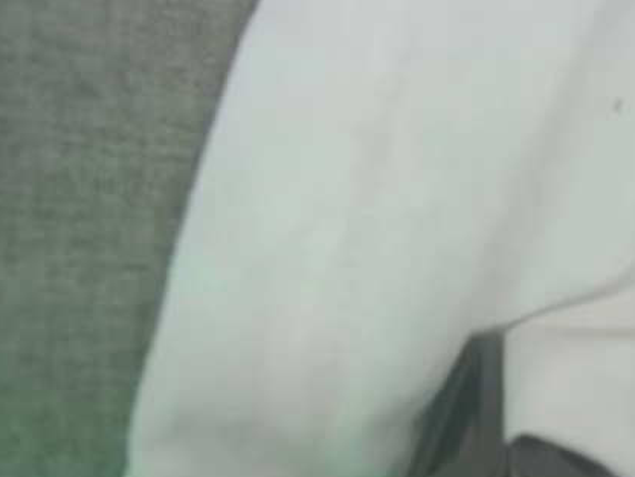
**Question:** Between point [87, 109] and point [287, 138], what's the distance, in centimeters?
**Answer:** 2.0 cm.

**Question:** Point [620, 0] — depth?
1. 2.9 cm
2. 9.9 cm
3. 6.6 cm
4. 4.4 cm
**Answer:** 2.

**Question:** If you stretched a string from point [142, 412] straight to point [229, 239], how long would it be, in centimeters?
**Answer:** 1.9 cm.

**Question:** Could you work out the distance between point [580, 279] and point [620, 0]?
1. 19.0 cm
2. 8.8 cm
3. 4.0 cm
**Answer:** 3.

